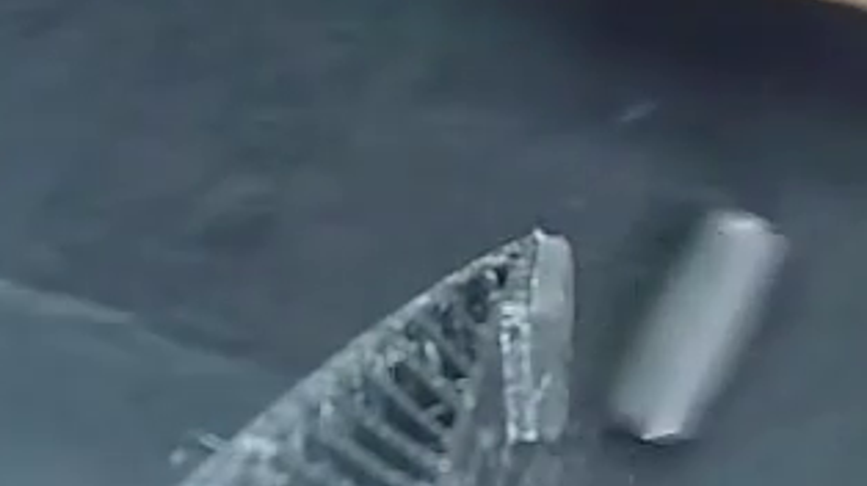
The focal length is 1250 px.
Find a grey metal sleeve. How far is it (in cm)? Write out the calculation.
Position in the image: (705, 316)
Edges: (638, 434), (760, 218)
Apparent size = sqrt((760 - 638)**2 + (434 - 218)**2) = 248 px
Actual size ~ 4.1 cm
Distance = focal length * actual size / apparent size = 1250 * 4.1 / 248 = 20.7 cm
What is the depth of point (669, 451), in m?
0.213
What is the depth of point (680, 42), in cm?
21.3
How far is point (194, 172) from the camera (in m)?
0.218
